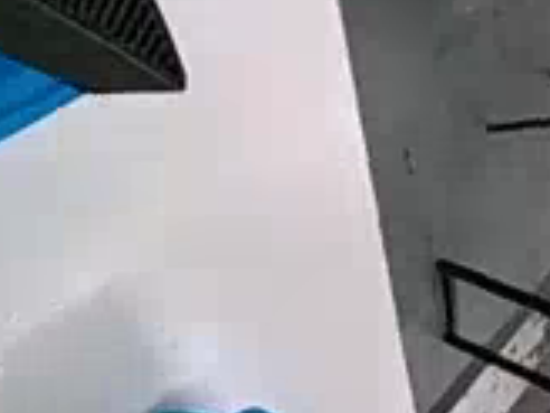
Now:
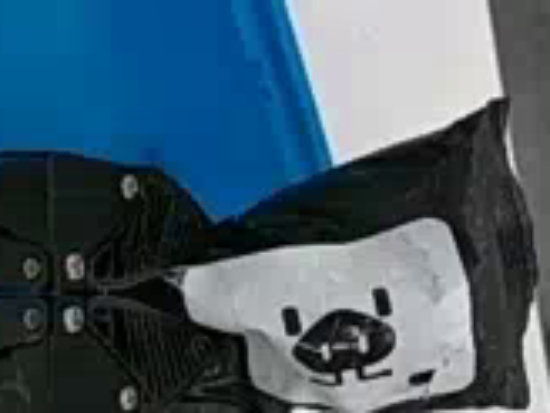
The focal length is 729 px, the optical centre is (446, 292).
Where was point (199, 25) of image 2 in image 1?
out of view
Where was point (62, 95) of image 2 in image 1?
out of view
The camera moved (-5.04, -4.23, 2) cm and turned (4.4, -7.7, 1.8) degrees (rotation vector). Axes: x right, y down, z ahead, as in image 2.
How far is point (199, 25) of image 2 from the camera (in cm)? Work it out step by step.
Same point in image 1: out of view, so can't triangulate
Depth by eye ≈ 23.6 cm
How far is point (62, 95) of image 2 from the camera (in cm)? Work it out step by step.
Same point in image 1: out of view, so can't triangulate
Depth by eye ≈ 25.6 cm
